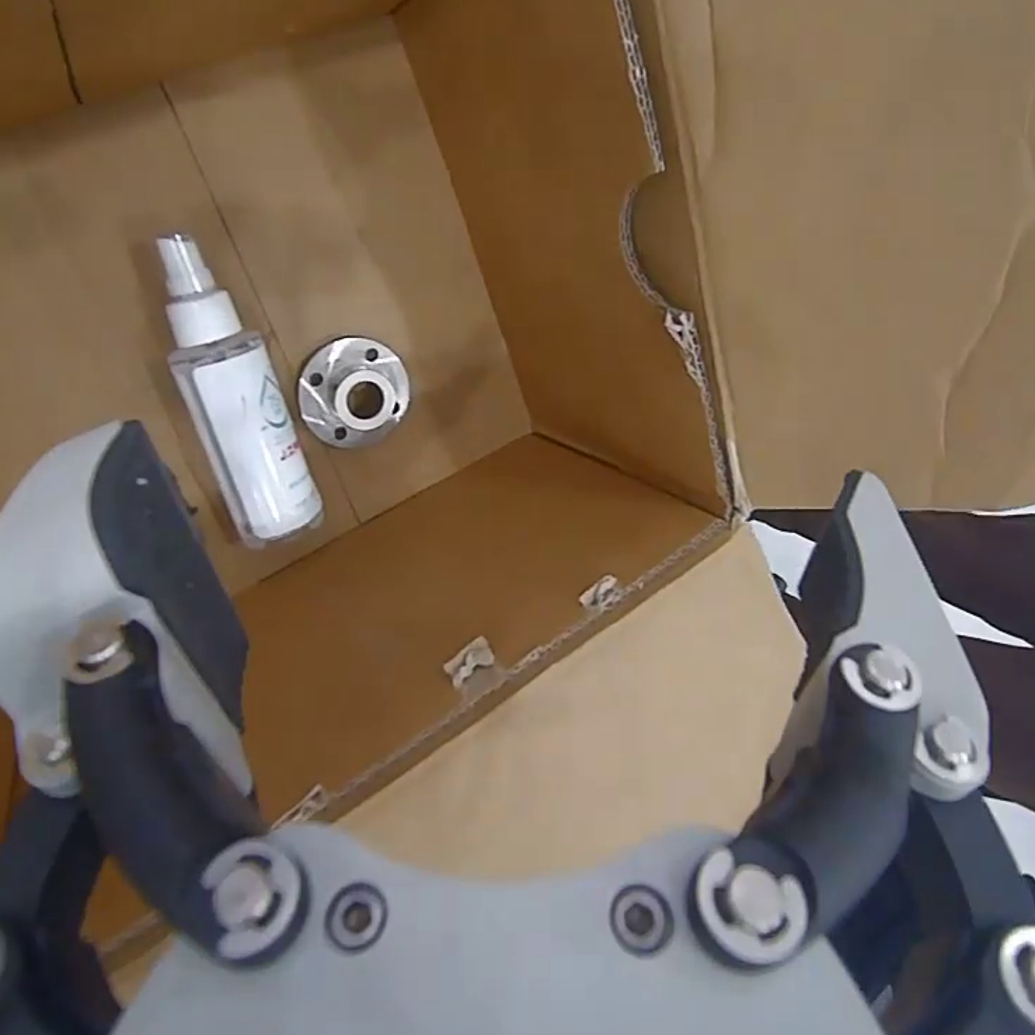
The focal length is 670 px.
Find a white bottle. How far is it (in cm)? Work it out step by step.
Position in the image: (220, 363)
Endpoints: (169, 234), (290, 535)
Apparent span = √((290 - 169)² + (535 - 234)²) = 324 px
Physical span ≈ 11.9 cm
Depth = focal length × physical span / apparent span = 670 × 11.9 / 324 = 24.6 cm
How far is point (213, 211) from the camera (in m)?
0.250
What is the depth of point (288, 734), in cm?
22.1
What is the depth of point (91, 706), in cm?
7.5
